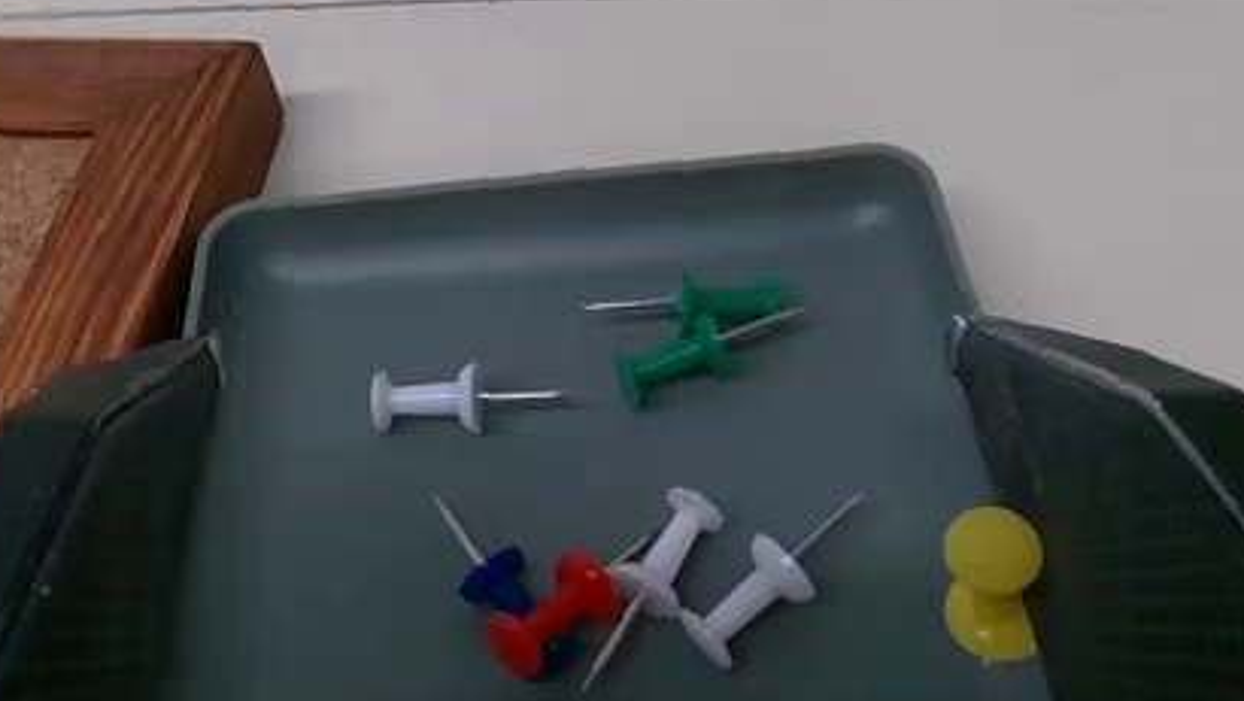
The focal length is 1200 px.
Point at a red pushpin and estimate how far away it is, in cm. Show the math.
Location: (587, 593)
Opposite edges: (495, 655), (606, 575)
Size in pixels = √((606 - 495)² + (655 - 575)²) = 137 px
Actual size ≈ 1.6 cm
Depth = focal length × actual size / size in pixels = 1200 × 1.6 / 137 = 14.0 cm
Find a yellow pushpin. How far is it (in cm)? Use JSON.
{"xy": [990, 547], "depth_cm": 8.9}
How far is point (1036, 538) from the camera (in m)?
0.09
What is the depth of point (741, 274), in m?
0.17
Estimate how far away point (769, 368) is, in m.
0.16
